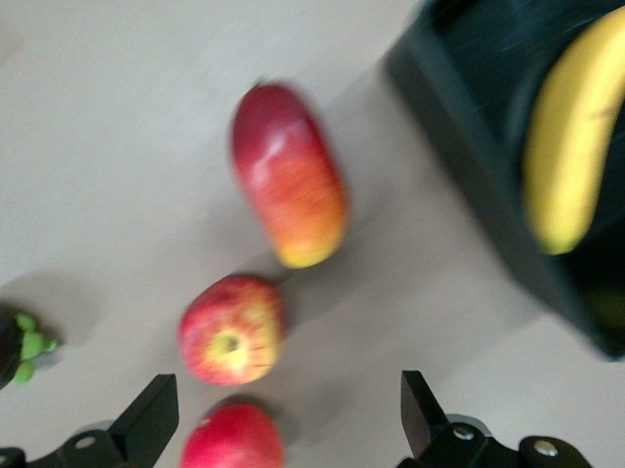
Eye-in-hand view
If the robot kept only the left half of the image, would the banana still be visible?
No.
Suppose a sheet of paper hides the photo's right half. Would most of the banana be hidden?
Yes.
